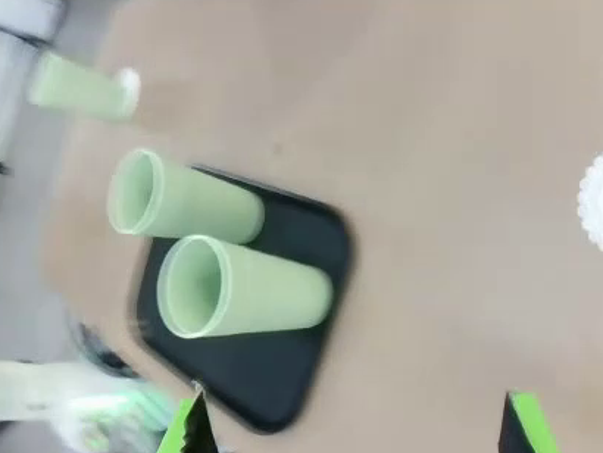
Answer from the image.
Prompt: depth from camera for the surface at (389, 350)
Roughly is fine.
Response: 50 centimeters

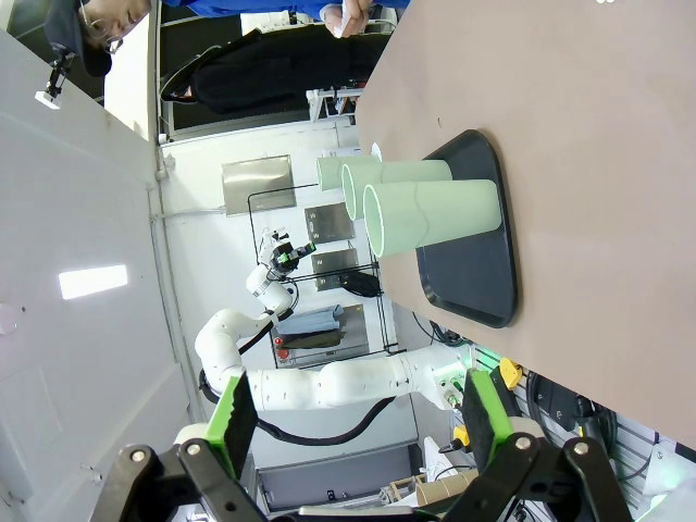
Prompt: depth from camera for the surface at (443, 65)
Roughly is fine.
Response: 52 centimeters

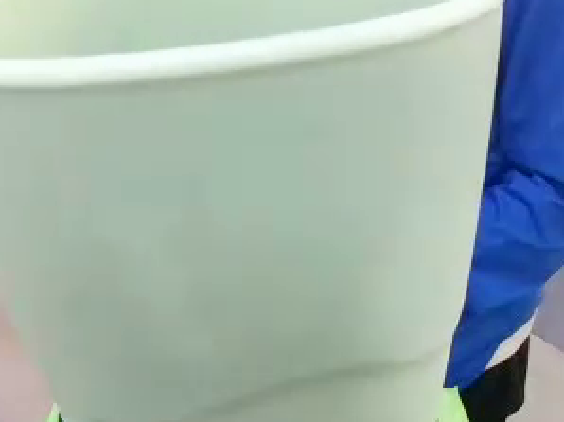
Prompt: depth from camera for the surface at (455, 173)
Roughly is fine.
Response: 7 centimeters

